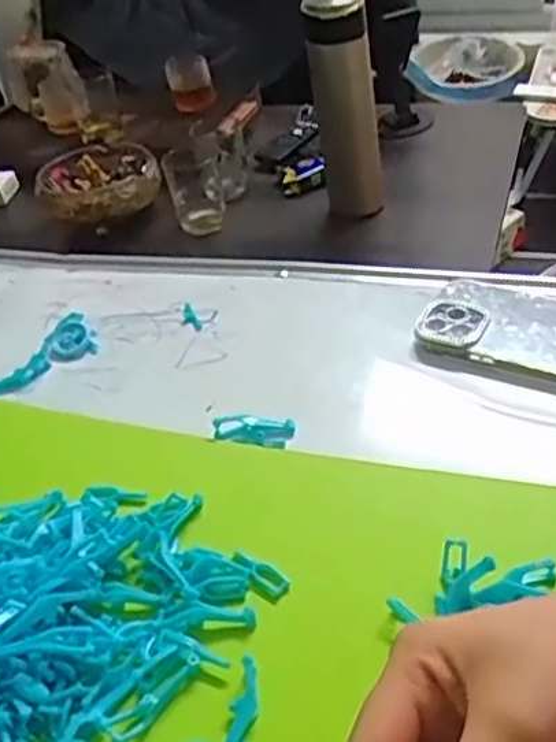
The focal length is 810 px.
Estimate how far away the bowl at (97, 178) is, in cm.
97.6
